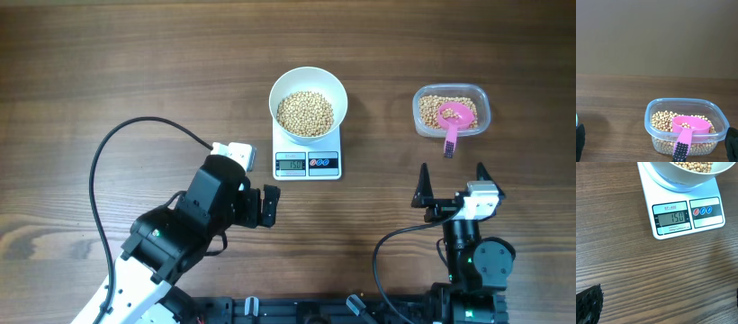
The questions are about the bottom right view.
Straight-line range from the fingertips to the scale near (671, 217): 7.4 inches.
